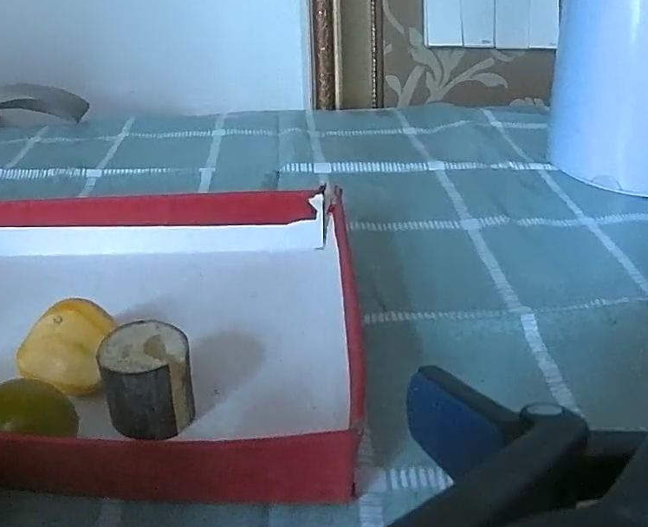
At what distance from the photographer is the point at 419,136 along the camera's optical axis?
1.908 ft

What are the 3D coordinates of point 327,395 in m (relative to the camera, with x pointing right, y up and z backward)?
(0.003, -0.054, -0.261)

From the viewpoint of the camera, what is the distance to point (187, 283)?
0.34 metres

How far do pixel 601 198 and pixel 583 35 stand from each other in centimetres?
13.0

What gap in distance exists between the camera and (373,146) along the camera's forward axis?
0.56 meters

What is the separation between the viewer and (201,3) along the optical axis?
2.473 feet

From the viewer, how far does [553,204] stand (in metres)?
0.45

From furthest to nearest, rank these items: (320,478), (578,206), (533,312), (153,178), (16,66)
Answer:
1. (16,66)
2. (153,178)
3. (578,206)
4. (533,312)
5. (320,478)

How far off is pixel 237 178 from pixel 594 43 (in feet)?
1.00

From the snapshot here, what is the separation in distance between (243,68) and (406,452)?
2.154 ft

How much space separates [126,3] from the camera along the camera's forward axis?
74.2cm

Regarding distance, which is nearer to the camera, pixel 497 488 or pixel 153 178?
pixel 497 488

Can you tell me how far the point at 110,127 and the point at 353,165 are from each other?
258 mm

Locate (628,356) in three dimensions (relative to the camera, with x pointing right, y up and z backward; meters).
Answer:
(0.150, -0.046, -0.289)

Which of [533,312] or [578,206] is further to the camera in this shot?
[578,206]

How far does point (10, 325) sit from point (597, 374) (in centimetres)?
28.6

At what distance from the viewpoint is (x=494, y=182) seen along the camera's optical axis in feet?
1.59

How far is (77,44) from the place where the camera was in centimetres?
75.7

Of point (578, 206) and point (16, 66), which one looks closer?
point (578, 206)

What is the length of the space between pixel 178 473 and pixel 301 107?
68.5cm

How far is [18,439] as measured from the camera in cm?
18.8

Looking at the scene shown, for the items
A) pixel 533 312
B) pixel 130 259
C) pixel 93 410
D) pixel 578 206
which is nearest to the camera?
pixel 93 410

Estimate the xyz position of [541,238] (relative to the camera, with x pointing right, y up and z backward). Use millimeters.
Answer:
(141, 14, -401)
